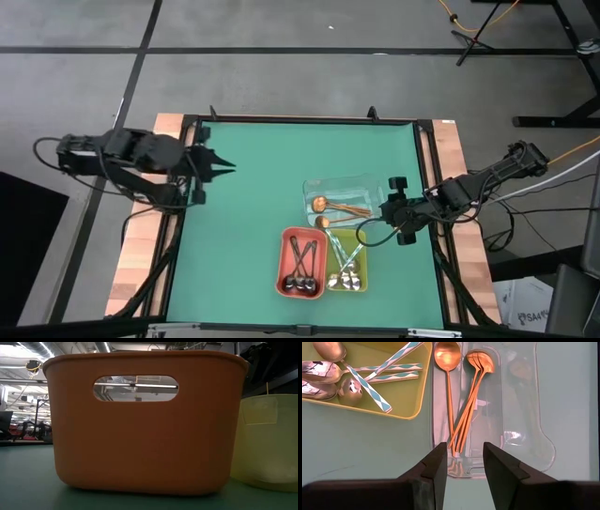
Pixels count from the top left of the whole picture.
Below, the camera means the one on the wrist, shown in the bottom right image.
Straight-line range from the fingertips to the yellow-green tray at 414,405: 17.5 centimetres.
